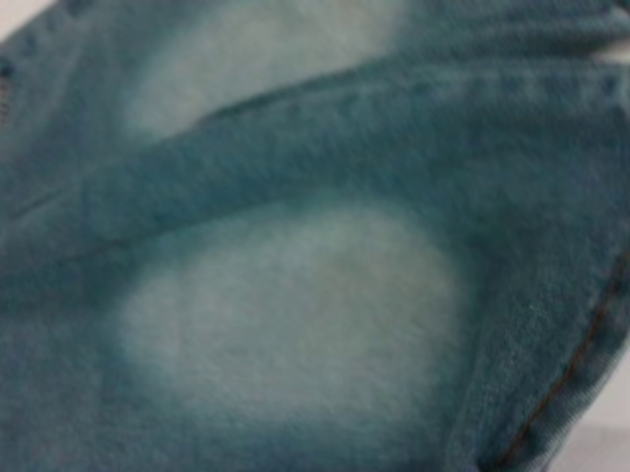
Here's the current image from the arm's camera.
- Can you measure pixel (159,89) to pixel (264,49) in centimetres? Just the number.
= 7.2
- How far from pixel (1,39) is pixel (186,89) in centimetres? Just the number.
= 19.8
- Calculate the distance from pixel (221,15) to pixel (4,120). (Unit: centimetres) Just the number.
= 17.4
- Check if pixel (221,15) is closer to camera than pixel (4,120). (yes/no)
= yes
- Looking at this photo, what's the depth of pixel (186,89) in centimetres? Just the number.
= 33.4
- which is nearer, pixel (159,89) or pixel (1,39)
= pixel (159,89)
